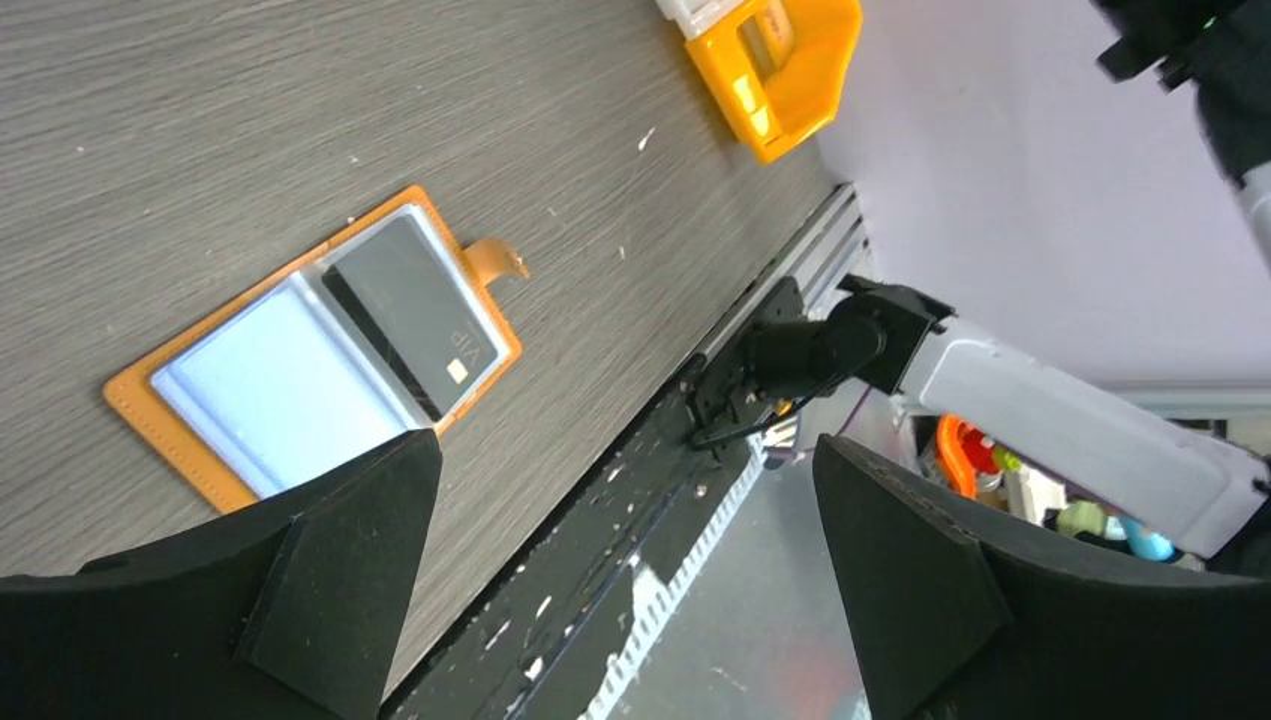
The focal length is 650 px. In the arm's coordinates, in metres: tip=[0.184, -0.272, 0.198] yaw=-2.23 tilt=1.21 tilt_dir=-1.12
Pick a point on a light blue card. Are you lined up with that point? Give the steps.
Light blue card: at (270, 393)
Going straight down, the gripper lands at: (295, 441)
Offset right in the picture ≈ -0.011 m
Offset up in the picture ≈ 0.019 m
Picture right, in the arm's axes = (cos(yaw), sin(yaw)) = (cos(-2.23), sin(-2.23)) = (-0.612, -0.790)
Picture up, in the arm's axes = (-sin(yaw), cos(yaw)) = (0.790, -0.612)
Move = offset right * picture right + offset up * picture up = -0.011 * (-0.612, -0.790) + 0.019 * (0.790, -0.612) = (0.022, -0.003) m
Goal = tip + move = (0.184, -0.272) + (0.022, -0.003) = (0.206, -0.275) m
Distance to move = sqrt(0.022^2 + (-0.003)^2) = 0.022 m
Lined up (within 0.02 m)? 0.022 >= 0.02, so no
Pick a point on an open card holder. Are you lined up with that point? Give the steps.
Open card holder: at (150, 413)
Going straight down, the gripper lands at: (295, 441)
Offset right in the picture ≈ -0.050 m
Offset up in the picture ≈ 0.011 m
Picture right, in the arm's axes = (cos(yaw), sin(yaw)) = (cos(-2.23), sin(-2.23)) = (-0.612, -0.790)
Picture up, in the arm's axes = (-sin(yaw), cos(yaw)) = (0.790, -0.612)
Move = offset right * picture right + offset up * picture up = -0.050 * (-0.612, -0.790) + 0.011 * (0.790, -0.612) = (0.039, 0.033) m
Goal = tip + move = (0.184, -0.272) + (0.039, 0.033) = (0.223, -0.239) m
Distance to move = sqrt(0.039^2 + 0.033^2) = 0.051 m
Lined up (within 0.02 m)? 0.051 >= 0.02, so no
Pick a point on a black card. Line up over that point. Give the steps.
Black card: at (412, 308)
Going straight down, the gripper lands at: (295, 441)
Offset right in the picture ≈ 0.049 m
Offset up in the picture ≈ 0.063 m
Picture right, in the arm's axes = (cos(yaw), sin(yaw)) = (cos(-2.23), sin(-2.23)) = (-0.612, -0.790)
Picture up, in the arm's axes = (-sin(yaw), cos(yaw)) = (0.790, -0.612)
Move = offset right * picture right + offset up * picture up = 0.049 * (-0.612, -0.790) + 0.063 * (0.790, -0.612) = (0.020, -0.077) m
Goal = tip + move = (0.184, -0.272) + (0.020, -0.077) = (0.204, -0.349) m
Distance to move = sqrt(0.020^2 + (-0.077)^2) = 0.080 m
Lined up before the move (within 0.02 m)? 0.080 >= 0.02, so no
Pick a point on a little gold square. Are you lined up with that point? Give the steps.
Little gold square: at (454, 371)
Going straight down, the gripper lands at: (295, 441)
Offset right in the picture ≈ 0.074 m
Offset up in the picture ≈ 0.035 m
Picture right, in the arm's axes = (cos(yaw), sin(yaw)) = (cos(-2.23), sin(-2.23)) = (-0.612, -0.790)
Picture up, in the arm's axes = (-sin(yaw), cos(yaw)) = (0.790, -0.612)
Move = offset right * picture right + offset up * picture up = 0.074 * (-0.612, -0.790) + 0.035 * (0.790, -0.612) = (-0.018, -0.080) m
Goal = tip + move = (0.184, -0.272) + (-0.018, -0.080) = (0.166, -0.352) m
Distance to move = sqrt((-0.018)^2 + (-0.080)^2) = 0.082 m
Lined up (within 0.02 m)? 0.082 >= 0.02, so no
